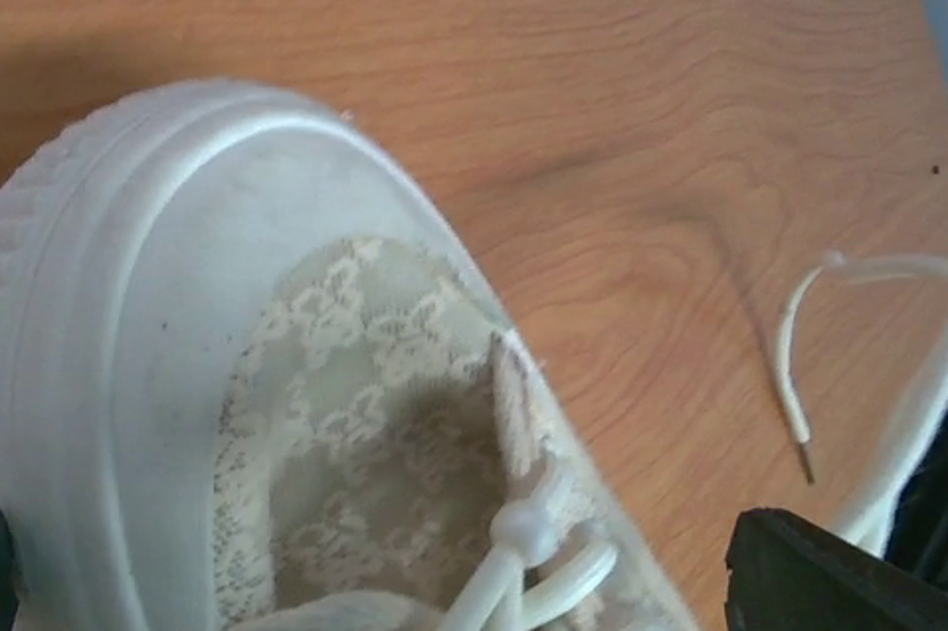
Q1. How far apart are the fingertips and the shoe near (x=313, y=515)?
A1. Roughly 1.3 centimetres.

